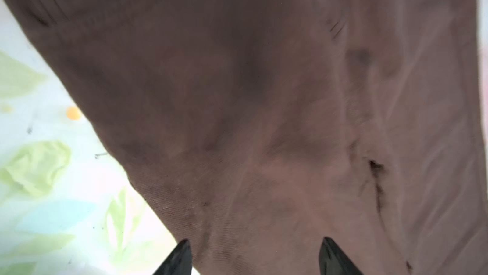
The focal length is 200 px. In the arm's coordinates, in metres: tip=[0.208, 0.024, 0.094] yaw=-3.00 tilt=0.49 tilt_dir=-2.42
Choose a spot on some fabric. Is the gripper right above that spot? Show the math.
Fabric: pixel (255, 88)
Going straight down, the gripper lands at: (215, 179)
Error right in the image ≈ 0.031 m
Error up in the image ≈ 0.063 m
Image right, in the arm's axes = (cos(yaw), sin(yaw)) = (cos(-3.00), sin(-3.00)) = (-0.990, -0.141)
Image up, in the arm's axes = (-sin(yaw), cos(yaw)) = (0.141, -0.990)
Move = error right · image right + error up · image up = 0.031 · (-0.990, -0.141) + 0.063 · (0.141, -0.990) = (-0.022, -0.067) m
Target = tip + move = (0.208, 0.024) + (-0.022, -0.067) = (0.186, -0.043) m
Distance to move = √((-0.022)² + (-0.067)²) = 0.071 m
Lined up (within 0.02 m)? 0.071 ≥ 0.02, so no
